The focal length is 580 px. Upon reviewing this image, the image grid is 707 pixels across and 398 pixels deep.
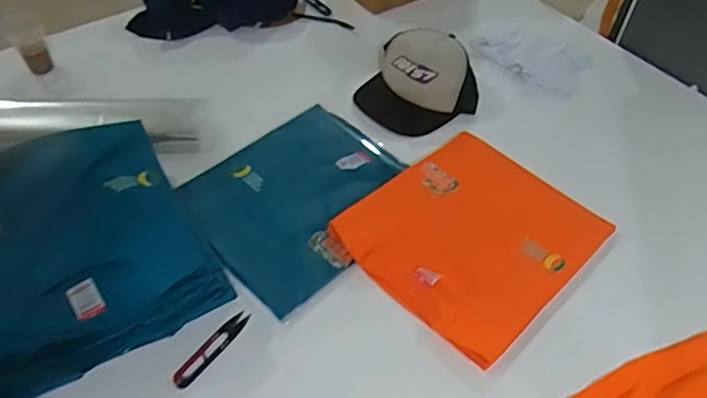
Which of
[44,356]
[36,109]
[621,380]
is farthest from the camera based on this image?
[36,109]

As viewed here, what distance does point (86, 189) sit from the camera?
0.744 meters

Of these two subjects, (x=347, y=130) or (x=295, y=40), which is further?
(x=295, y=40)

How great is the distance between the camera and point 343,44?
110.7cm

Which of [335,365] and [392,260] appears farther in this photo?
[392,260]

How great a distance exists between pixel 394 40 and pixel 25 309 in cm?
72.5

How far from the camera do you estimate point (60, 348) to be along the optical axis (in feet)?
2.086

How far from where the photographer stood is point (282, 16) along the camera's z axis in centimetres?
118.7

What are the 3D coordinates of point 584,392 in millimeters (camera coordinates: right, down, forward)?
(277, 231, 691)

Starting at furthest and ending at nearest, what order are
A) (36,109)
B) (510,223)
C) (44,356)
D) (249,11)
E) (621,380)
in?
(249,11) > (36,109) > (510,223) > (621,380) > (44,356)

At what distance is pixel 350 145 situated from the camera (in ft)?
3.074

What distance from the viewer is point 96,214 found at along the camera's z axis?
72.9 cm

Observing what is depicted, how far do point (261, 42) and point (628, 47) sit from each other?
2.334ft

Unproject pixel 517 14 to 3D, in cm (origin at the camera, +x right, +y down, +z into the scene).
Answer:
(33.8, -38.0, 118.7)

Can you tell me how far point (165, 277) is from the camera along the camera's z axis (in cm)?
65.8

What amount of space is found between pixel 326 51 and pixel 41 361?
71.8 centimetres

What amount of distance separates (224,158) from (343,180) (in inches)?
7.67

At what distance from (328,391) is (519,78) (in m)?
0.684

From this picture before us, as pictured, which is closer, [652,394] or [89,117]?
[652,394]

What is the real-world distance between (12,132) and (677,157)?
1.095 m

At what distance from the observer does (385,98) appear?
1011mm

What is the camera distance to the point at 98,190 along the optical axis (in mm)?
745

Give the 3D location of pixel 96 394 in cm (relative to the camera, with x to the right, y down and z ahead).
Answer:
(-29.3, 22.3, 65.8)
